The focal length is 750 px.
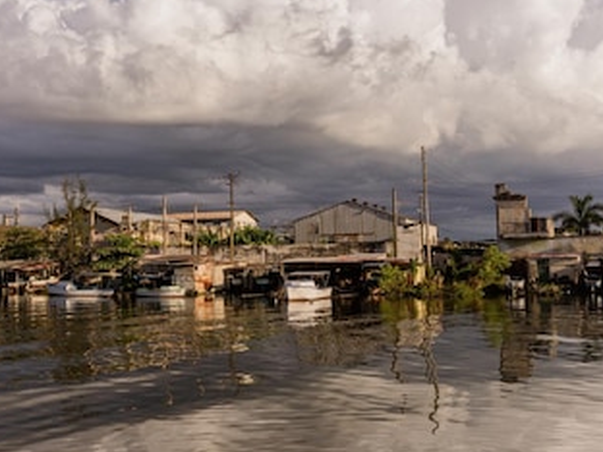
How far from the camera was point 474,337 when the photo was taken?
37239 mm

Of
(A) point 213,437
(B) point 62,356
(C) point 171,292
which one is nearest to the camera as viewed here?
(A) point 213,437

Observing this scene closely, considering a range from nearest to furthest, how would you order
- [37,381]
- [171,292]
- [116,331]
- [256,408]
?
[256,408]
[37,381]
[116,331]
[171,292]

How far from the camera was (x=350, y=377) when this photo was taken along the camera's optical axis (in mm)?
24325

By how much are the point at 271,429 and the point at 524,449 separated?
5262mm

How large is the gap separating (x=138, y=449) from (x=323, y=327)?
27.5 metres

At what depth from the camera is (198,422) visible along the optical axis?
17.6m

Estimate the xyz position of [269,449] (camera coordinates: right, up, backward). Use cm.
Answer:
(-66, -444, -1517)

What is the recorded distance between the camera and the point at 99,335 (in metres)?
37.6

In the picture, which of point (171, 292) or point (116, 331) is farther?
point (171, 292)

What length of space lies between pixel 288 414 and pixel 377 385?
5.07 m

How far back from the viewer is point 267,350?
1238 inches

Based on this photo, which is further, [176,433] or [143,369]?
[143,369]

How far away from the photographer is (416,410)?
19.2 m

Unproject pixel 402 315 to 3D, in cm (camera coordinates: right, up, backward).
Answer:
(659, -592, -5072)

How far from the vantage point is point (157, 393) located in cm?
2126

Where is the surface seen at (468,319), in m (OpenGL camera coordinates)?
(10.19, -5.76, -47.72)

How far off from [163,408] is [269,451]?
5.02m

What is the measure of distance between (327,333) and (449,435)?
73.8ft

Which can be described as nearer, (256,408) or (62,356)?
(256,408)

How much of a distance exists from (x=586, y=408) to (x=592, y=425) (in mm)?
2123

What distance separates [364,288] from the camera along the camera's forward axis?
251 feet

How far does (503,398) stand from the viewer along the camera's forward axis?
21.0m
